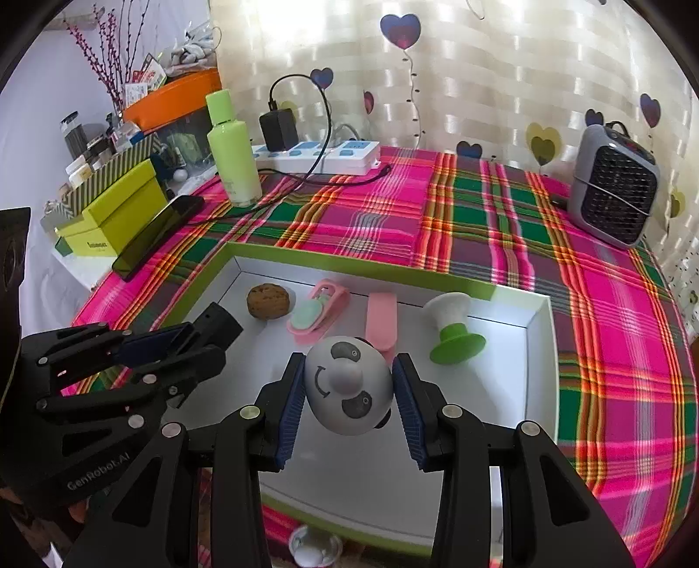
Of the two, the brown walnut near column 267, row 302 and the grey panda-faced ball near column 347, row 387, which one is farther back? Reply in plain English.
Seen from the camera, of the brown walnut near column 267, row 302 and the grey panda-faced ball near column 347, row 387 the further one is the brown walnut.
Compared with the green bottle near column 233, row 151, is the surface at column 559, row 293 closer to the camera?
yes
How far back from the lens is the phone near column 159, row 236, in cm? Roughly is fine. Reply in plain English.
The estimated depth of the phone near column 159, row 236 from the camera is 28cm.
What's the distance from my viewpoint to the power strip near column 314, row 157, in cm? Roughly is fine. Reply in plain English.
The power strip near column 314, row 157 is at a depth of 33cm.
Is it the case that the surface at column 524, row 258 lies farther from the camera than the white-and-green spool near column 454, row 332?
yes
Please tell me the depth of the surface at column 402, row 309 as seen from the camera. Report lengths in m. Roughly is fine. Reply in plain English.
In this image, the depth of the surface at column 402, row 309 is roughly 0.18m.
